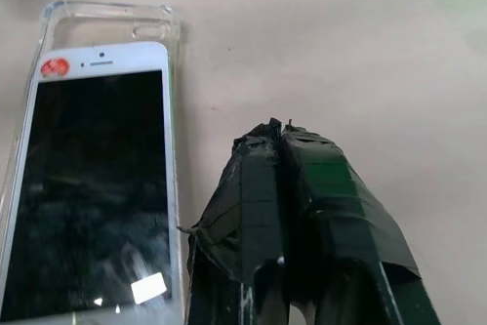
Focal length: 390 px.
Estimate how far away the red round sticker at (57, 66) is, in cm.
15.9
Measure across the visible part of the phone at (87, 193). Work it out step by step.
Physical size ≈ 5.6 cm
Opposite edges: (12, 193), (175, 193)
Size in pixels = 175 − 12 = 163 px
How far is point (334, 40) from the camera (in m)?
0.191
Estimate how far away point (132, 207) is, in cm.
13.1
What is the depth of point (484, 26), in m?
0.208
